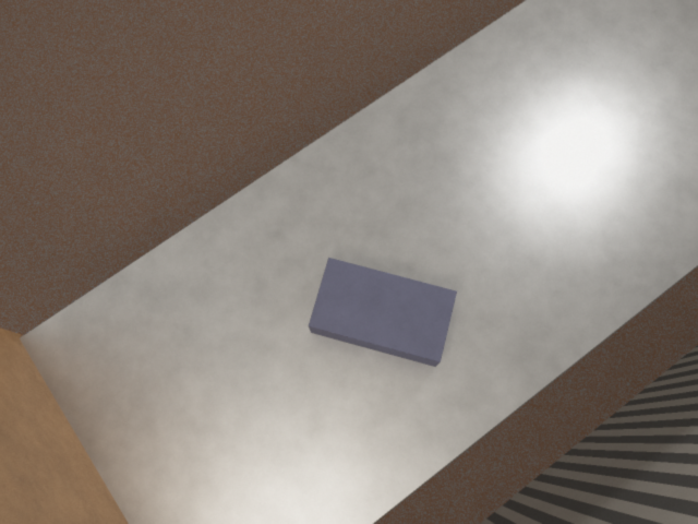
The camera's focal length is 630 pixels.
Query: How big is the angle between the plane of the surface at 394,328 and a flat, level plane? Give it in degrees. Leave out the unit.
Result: 0
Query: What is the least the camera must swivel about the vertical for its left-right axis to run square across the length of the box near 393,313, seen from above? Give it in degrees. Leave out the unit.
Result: 72
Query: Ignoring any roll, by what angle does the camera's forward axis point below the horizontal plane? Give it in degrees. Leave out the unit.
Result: 74
